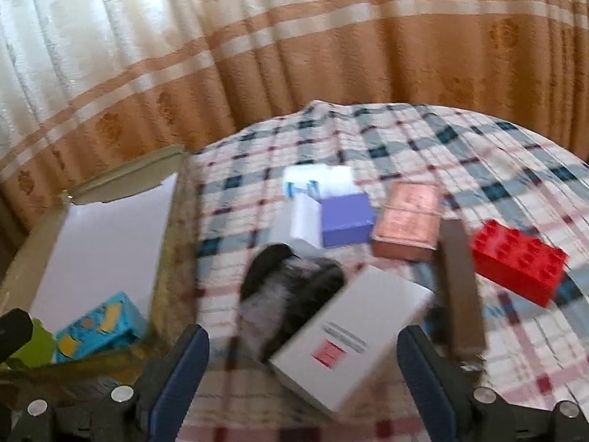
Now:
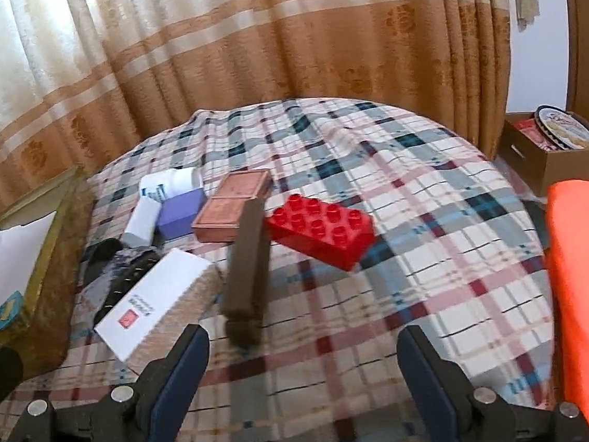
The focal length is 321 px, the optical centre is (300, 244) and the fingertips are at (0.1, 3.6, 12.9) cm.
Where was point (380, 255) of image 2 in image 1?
[570, 293]
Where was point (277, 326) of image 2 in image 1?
[493, 362]
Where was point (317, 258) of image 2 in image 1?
[514, 290]
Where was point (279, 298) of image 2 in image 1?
[487, 331]
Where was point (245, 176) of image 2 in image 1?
[416, 187]
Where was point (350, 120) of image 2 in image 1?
[498, 140]
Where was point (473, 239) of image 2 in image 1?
out of view
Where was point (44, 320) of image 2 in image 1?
[172, 339]
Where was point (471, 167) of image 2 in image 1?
out of view
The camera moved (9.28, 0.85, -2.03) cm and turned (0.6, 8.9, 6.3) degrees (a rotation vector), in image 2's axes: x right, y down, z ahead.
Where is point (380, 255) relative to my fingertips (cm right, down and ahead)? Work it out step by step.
Match in image 1: (570, 293)
Lens distortion: too large to triangulate
Estimated depth ≈ 17.9 cm
Right of the camera = (x - centre x) × depth / focal length = (380 - 300) × 17.9 / 321 = 4.5 cm
Down from the camera = (y - centre y) × depth / focal length = (255 - 244) × 17.9 / 321 = 0.6 cm
Offset = (right, down, depth) - fingertips = (4.5, 0.6, 17.9) - (0.1, 3.6, 12.9) = (4.4, -3.0, 5.0) cm
Would closing now pinch that exact spot? no
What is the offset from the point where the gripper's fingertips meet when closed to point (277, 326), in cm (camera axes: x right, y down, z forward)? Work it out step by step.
Match in image 1: (493, 362)
Lens distortion: too large to triangulate
Estimated depth ≈ 16.3 cm
Right of the camera = (x - centre x) × depth / focal length = (277 - 300) × 16.3 / 321 = -1.2 cm
Down from the camera = (y - centre y) × depth / focal length = (326 - 244) × 16.3 / 321 = 4.2 cm
Offset = (right, down, depth) - fingertips = (-1.2, 4.2, 16.3) - (0.1, 3.6, 12.9) = (-1.3, 0.6, 3.4) cm
Would closing now pinch that exact spot? no
